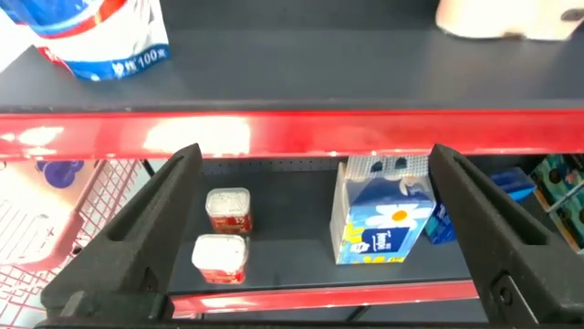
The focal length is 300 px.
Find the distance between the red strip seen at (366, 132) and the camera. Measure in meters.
0.260 metres.
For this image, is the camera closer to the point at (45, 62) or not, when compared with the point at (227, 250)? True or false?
True.
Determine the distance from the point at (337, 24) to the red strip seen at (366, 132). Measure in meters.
0.175 metres.
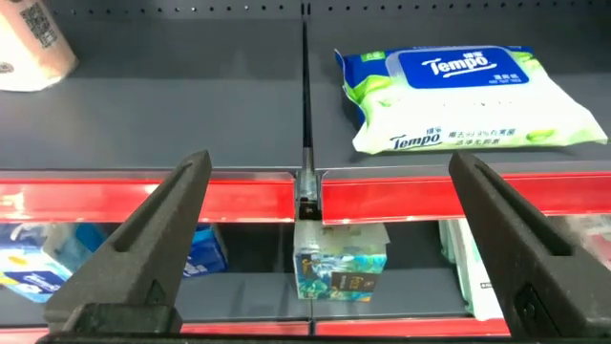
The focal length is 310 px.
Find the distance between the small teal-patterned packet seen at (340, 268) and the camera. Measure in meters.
0.468 metres.
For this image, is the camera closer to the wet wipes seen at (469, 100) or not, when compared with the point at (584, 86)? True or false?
True.
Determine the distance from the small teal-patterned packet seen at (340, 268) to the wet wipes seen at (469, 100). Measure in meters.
0.312 metres.
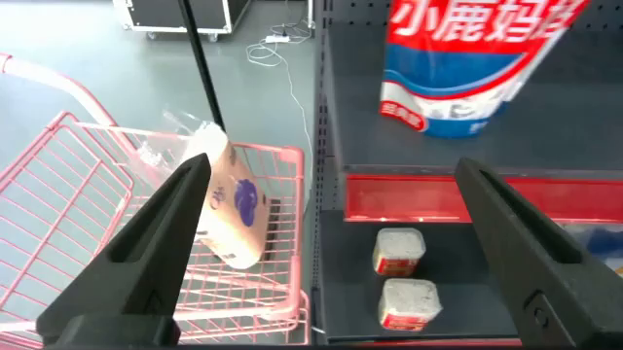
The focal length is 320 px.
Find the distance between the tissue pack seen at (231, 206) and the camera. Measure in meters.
0.506 metres.
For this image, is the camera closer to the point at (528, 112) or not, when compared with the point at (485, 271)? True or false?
True.
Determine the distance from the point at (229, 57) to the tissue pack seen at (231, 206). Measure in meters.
2.021 metres.
